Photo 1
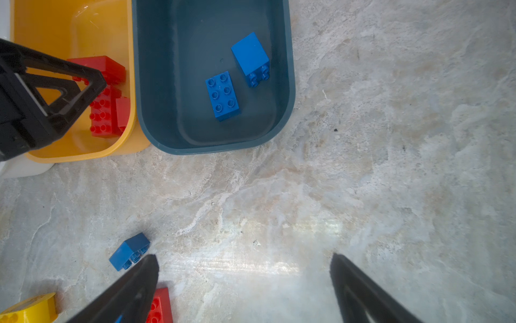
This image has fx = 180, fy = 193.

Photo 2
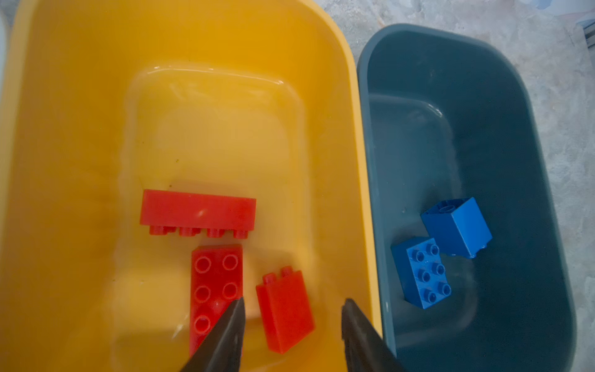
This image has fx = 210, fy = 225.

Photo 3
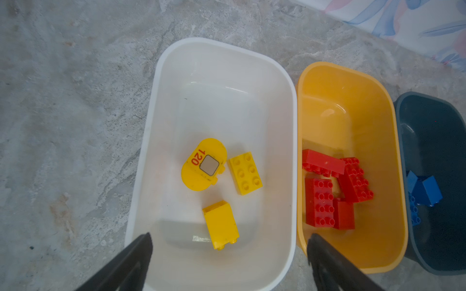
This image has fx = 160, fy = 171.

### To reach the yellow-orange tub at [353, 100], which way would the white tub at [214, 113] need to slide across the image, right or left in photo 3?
right

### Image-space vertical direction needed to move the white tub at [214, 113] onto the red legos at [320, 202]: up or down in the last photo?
down

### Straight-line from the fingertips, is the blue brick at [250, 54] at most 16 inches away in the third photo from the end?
yes

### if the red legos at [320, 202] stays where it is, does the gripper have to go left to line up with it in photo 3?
no

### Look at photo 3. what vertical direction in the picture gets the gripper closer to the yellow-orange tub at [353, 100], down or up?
up

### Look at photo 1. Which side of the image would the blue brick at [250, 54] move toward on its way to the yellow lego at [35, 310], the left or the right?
left

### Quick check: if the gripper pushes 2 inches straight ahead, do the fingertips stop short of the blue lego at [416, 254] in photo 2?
yes

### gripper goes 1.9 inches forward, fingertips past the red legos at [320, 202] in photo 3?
no

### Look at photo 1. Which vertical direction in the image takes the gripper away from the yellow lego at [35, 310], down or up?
up

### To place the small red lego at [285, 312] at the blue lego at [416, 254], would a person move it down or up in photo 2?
up

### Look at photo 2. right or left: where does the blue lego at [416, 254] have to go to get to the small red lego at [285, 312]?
left

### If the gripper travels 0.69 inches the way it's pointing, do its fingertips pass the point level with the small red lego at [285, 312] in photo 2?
no

